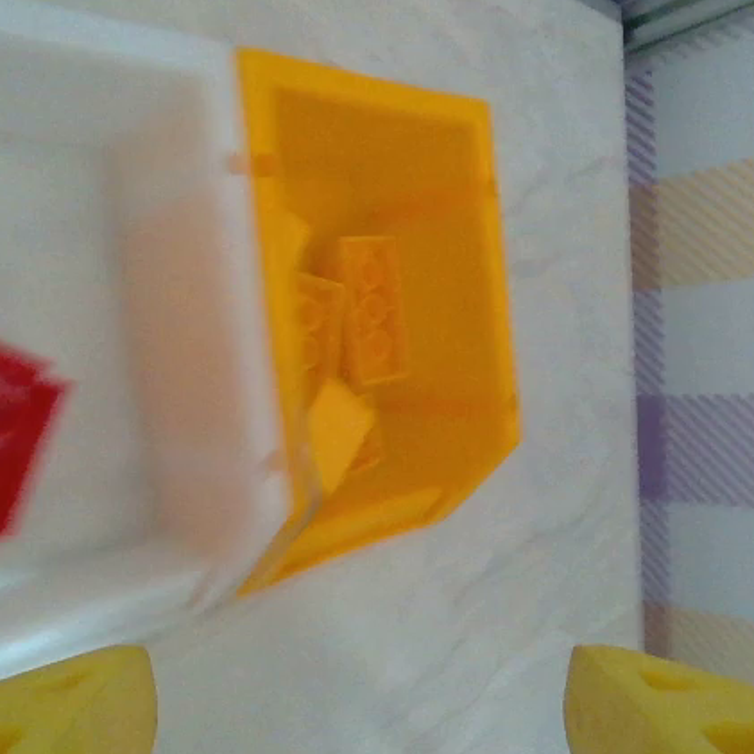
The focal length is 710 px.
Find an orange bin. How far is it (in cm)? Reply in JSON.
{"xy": [448, 199], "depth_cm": 29.4}
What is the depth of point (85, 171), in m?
0.252
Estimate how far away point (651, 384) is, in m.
0.590
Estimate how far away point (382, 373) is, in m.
0.326
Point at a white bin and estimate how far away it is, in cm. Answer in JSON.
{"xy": [8, 217], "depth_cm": 23.6}
